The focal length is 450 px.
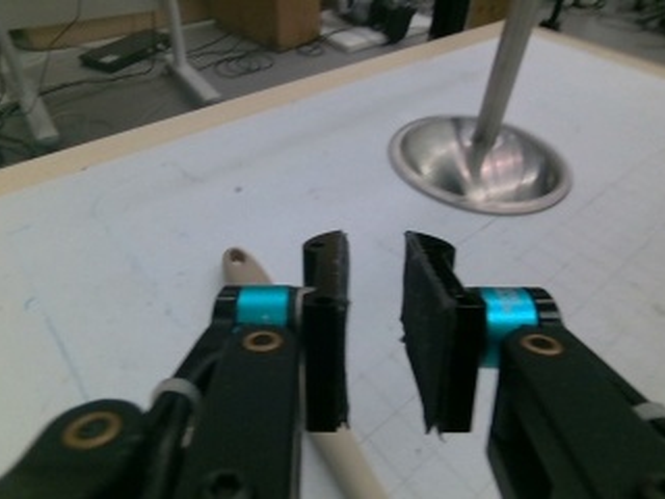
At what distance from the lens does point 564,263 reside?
29.2 cm

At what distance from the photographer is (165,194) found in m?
0.325

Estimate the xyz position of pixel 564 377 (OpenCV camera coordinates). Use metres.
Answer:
(0.032, 0.018, 0.062)

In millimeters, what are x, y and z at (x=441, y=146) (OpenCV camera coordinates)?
(91, -86, 379)

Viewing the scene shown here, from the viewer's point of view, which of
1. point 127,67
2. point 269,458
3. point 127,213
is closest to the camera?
point 269,458

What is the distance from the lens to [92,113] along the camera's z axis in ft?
5.608

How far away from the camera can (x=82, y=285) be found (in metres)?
0.259

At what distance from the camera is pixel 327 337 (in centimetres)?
7.6

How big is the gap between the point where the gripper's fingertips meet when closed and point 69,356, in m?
0.186

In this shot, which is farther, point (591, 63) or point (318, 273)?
point (591, 63)

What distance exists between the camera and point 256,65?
209.4cm

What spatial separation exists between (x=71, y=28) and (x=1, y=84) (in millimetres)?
511

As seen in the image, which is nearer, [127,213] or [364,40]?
[127,213]

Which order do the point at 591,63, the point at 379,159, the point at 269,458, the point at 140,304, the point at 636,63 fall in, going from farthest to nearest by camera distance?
1. the point at 636,63
2. the point at 591,63
3. the point at 379,159
4. the point at 140,304
5. the point at 269,458

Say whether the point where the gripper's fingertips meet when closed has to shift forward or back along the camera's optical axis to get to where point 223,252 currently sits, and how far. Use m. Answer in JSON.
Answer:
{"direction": "forward", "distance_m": 0.149}

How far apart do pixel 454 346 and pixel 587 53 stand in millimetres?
656

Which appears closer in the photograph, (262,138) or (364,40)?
(262,138)

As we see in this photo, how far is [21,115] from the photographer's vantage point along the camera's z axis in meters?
1.636

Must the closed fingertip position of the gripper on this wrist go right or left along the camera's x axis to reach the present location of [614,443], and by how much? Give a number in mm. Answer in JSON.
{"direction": "right", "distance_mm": 23}

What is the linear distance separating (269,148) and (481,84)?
264 millimetres

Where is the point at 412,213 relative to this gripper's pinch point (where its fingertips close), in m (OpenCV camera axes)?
(0.048, -0.033, 0.209)

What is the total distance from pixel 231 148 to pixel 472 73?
0.306 m

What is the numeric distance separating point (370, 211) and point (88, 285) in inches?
7.35

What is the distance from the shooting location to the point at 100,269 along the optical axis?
10.62 inches

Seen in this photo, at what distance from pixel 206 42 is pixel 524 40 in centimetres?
230.5

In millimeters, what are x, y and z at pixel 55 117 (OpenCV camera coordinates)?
(-1044, -497, 1679)

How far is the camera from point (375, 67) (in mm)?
563
